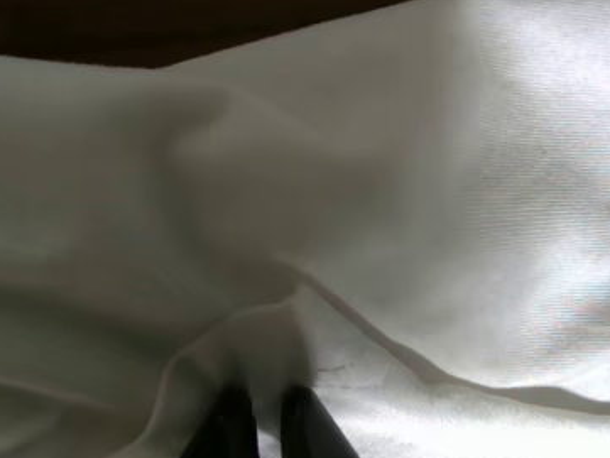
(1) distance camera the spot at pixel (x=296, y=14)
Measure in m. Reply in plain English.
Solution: Seen from the camera, the spot at pixel (x=296, y=14) lies at a depth of 0.081 m.
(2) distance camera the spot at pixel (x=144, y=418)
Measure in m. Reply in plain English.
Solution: Seen from the camera, the spot at pixel (x=144, y=418) lies at a depth of 0.091 m.
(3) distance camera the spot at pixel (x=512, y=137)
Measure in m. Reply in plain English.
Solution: Seen from the camera, the spot at pixel (x=512, y=137) lies at a depth of 0.091 m.
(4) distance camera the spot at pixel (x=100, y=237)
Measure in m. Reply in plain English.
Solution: Seen from the camera, the spot at pixel (x=100, y=237) lies at a depth of 0.077 m.
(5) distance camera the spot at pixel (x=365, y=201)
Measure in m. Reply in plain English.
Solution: Seen from the camera, the spot at pixel (x=365, y=201) lies at a depth of 0.088 m.
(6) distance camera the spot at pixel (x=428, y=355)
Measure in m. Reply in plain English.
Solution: Seen from the camera, the spot at pixel (x=428, y=355) lies at a depth of 0.101 m.
